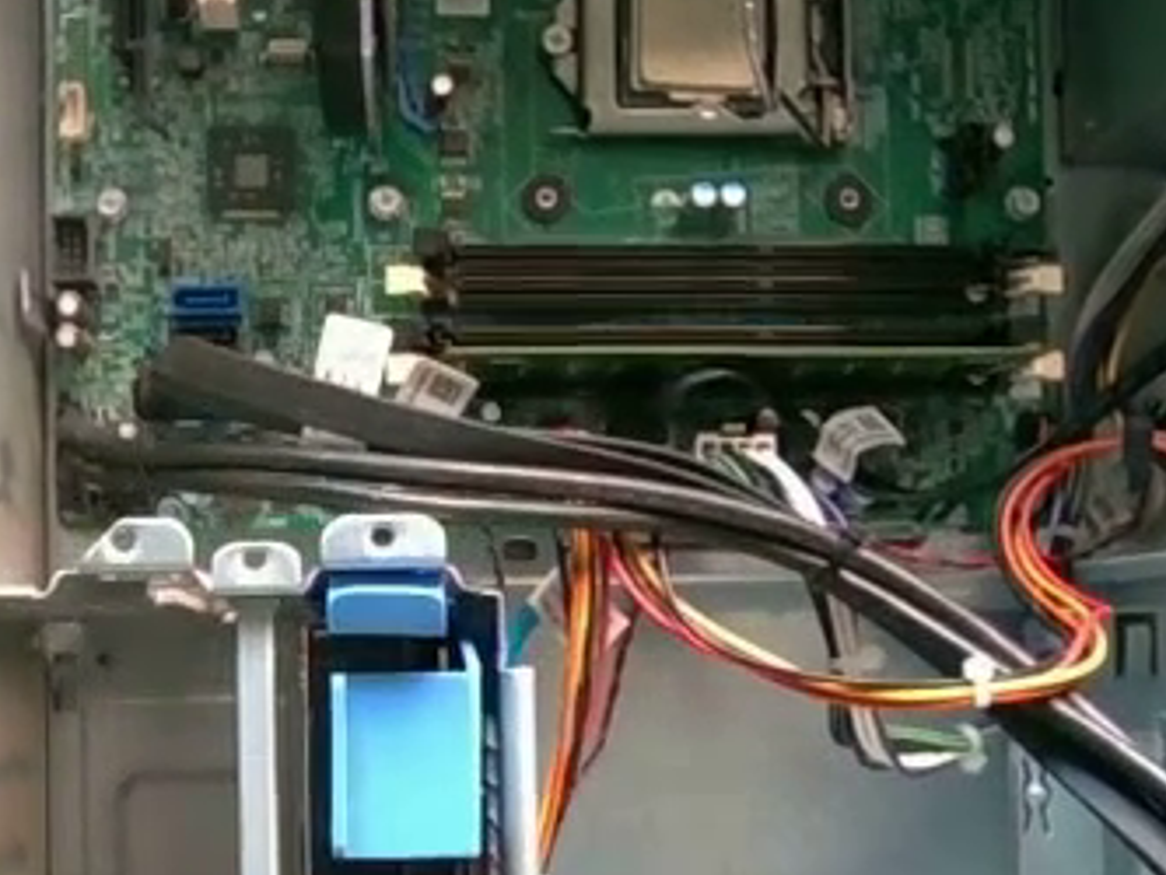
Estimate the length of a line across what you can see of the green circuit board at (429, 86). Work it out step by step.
Physical span ≈ 24.2 cm
Opposite edges: (57, 105), (1040, 56)
Span in pixels = √((1040 − 57)² + (105 − 56)²) = 984 px
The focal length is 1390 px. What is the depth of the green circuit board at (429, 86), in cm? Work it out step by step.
Distance = focal length × physical span / span in pixels = 1390 × 24.2 / 984 = 34.2 cm
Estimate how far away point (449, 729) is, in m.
0.20
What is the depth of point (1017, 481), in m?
0.31
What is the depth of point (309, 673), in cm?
19.7
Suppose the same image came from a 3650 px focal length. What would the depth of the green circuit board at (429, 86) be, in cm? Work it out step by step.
Distance = focal length × physical span / span in pixels = 3650 × 24.2 / 984 = 89.8 cm
